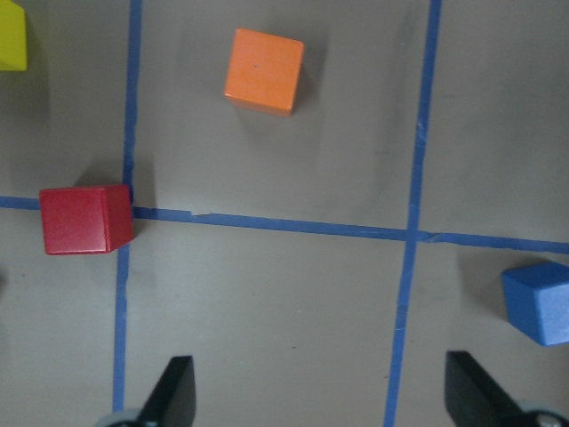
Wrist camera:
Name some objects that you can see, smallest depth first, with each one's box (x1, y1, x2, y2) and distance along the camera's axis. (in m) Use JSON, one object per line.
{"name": "red cube", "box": [39, 185, 133, 255], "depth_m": 0.296}
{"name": "orange cube", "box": [225, 28, 304, 117], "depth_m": 0.297}
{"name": "yellow cube", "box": [0, 0, 28, 71], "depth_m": 0.308}
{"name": "blue cube", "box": [502, 262, 569, 346], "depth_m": 0.325}

